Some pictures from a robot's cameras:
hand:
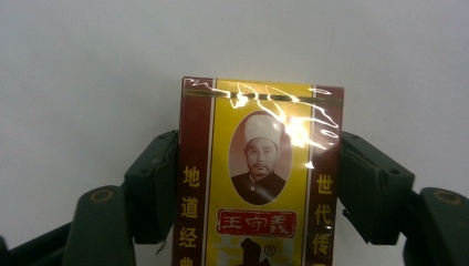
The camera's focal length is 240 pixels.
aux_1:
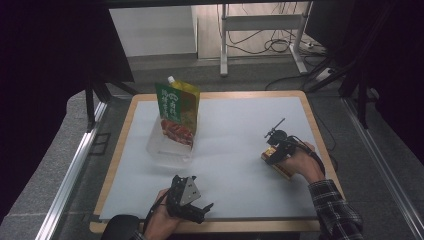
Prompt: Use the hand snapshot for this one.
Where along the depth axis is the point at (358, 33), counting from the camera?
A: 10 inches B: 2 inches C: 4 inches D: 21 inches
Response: C: 4 inches

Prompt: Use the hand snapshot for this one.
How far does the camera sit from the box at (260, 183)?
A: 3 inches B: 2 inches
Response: A: 3 inches

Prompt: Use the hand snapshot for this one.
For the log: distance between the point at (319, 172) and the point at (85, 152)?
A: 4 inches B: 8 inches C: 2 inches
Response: A: 4 inches

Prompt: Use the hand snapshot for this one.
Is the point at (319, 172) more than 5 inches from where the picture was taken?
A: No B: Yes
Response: A: No

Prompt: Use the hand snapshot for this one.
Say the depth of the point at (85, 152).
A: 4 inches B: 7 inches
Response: A: 4 inches

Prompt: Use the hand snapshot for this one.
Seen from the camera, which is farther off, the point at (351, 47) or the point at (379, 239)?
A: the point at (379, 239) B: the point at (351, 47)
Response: B: the point at (351, 47)

